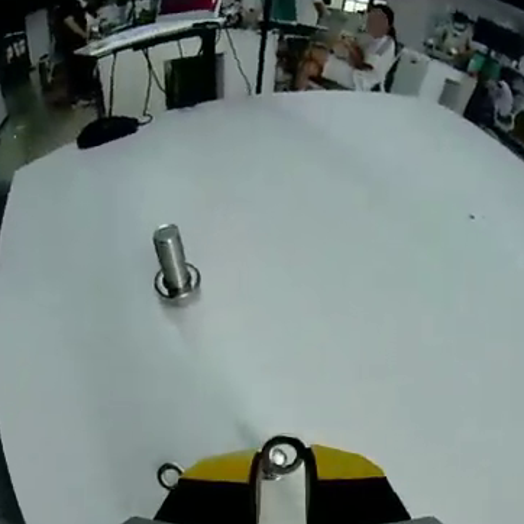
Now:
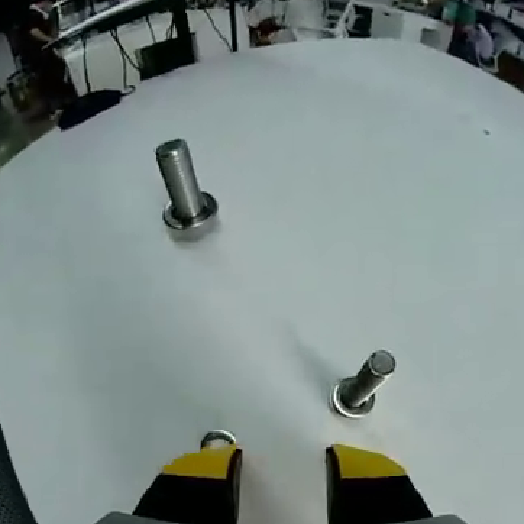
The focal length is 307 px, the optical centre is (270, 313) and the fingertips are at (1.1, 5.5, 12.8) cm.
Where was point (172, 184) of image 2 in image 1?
[165, 261]
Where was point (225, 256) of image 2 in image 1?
[203, 327]
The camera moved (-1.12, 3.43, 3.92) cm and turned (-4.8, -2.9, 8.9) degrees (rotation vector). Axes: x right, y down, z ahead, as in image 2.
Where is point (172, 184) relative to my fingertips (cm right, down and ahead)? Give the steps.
In image 1: (165, 261)
Lens distortion: too large to triangulate
Estimated depth ~ 16.3 cm
Right of the camera ~ -5.7 cm
Down from the camera ~ -7.6 cm
From the fingertips = (right, down, depth) - fingertips = (-5.7, -7.6, 16.3) - (1.1, 5.5, 12.8) = (-6.8, -13.1, 3.5) cm
Would the fingertips close on that exact spot? no
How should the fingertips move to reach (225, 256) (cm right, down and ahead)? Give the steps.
In image 1: (203, 327)
Lens distortion: small
With the camera's turn undone = (203, 327) rotated by (4.8, 2.9, -8.9) degrees = (220, 310)
Disparity in y = 310 - 256 = 54 px
Pixels from centre = 310 - 313 = -3 px
Depth = (focal length * move down - pixels from centre * move ahead) / disparity = (307 * 3.43 - (-3) * 3.92) / 54 = (1053.01 - (-11.76)) / 54 = 1064.77 / 54 = 19.7 cm
Right of the camera = (x - centre x) * depth / focal length = (225 - 270) * 19.7 / 307 = -2.9 cm
Down from the camera = (y - centre y) * depth / focal length = (256 - 313) * 19.7 / 307 = -3.7 cm
From the fingertips = (right, down, depth) - fingertips = (-2.9, -3.7, 19.7) - (1.1, 5.5, 12.8) = (-4.0, -9.2, 6.9) cm
Would the fingertips close on that exact spot? no
